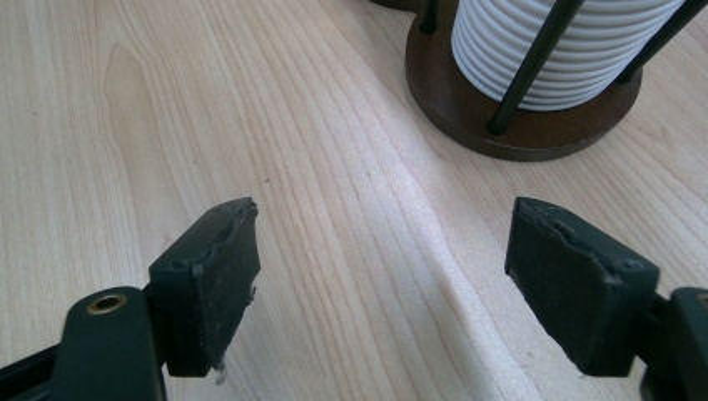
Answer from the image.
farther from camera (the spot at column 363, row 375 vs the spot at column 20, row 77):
spot at column 20, row 77
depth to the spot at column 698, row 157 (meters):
0.159
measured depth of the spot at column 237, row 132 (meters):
0.179
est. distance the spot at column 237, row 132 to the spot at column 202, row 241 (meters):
0.116
